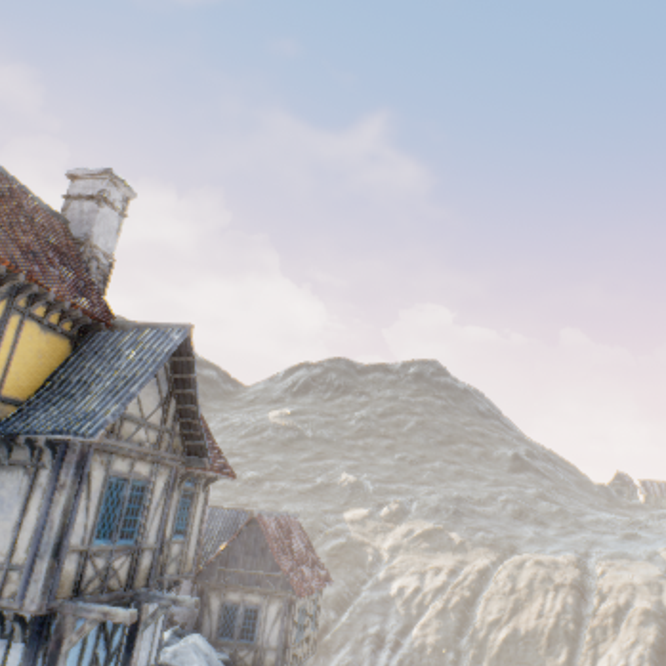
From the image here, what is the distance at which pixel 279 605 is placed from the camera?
26.7 m

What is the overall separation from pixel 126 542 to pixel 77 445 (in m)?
3.03

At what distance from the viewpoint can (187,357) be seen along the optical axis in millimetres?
15541

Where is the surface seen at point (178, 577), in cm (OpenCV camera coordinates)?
(-440, 698, 1912)

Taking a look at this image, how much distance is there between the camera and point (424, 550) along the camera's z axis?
69.8m

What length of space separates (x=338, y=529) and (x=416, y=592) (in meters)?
14.9

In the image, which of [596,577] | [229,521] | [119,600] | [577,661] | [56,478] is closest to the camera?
[56,478]

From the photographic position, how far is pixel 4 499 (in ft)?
41.9

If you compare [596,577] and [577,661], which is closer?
[577,661]

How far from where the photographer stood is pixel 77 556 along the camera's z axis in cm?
1296

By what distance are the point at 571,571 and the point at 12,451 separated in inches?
2368

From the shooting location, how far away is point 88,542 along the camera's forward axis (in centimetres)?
1327

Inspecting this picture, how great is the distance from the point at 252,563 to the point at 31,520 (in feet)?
52.9

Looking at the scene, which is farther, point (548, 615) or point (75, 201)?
point (548, 615)

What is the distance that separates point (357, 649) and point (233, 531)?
27.6 metres

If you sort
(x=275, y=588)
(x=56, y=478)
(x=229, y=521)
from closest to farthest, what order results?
(x=56, y=478) < (x=275, y=588) < (x=229, y=521)

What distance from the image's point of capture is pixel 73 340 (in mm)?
15108

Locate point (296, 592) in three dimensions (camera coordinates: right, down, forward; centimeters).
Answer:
(-132, 1033, 2625)

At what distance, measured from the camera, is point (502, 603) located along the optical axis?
56.8m

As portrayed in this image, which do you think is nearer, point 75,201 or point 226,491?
point 75,201

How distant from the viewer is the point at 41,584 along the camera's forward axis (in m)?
12.1

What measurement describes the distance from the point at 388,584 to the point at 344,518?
1752 centimetres

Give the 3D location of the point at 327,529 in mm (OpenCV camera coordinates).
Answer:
(-280, 22346, 74137)
